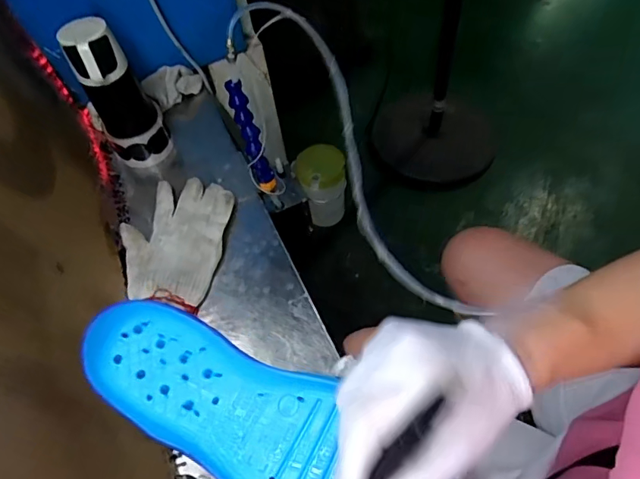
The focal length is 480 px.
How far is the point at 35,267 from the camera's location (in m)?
0.408

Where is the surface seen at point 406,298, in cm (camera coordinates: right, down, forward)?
(23.6, 16.3, 132.6)

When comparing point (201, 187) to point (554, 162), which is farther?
point (554, 162)

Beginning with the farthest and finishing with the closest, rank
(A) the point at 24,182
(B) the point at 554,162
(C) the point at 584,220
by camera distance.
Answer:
(B) the point at 554,162 > (C) the point at 584,220 > (A) the point at 24,182

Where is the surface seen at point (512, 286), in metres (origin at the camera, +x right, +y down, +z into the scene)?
(0.231, 0.057, 0.581)

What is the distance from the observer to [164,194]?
2.144ft

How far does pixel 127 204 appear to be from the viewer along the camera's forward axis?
0.669 m

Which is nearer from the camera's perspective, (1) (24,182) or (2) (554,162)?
(1) (24,182)

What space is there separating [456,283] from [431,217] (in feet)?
2.735

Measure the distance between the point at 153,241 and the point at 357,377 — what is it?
43.3 centimetres

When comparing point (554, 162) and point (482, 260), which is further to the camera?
point (554, 162)

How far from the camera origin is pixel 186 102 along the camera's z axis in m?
0.775

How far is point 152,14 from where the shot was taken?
68.0cm

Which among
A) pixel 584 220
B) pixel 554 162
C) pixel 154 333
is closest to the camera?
pixel 154 333

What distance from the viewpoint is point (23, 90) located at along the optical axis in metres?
0.578

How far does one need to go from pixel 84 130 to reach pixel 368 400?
0.653 metres

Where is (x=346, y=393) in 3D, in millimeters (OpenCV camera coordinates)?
(15, 85, 267)

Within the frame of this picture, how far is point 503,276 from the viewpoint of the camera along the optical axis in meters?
0.593

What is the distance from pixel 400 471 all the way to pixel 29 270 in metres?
0.332

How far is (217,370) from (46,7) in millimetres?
562

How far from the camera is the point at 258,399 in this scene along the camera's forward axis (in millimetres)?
332

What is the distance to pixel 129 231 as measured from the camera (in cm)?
62.9

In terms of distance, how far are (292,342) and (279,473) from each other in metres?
0.231
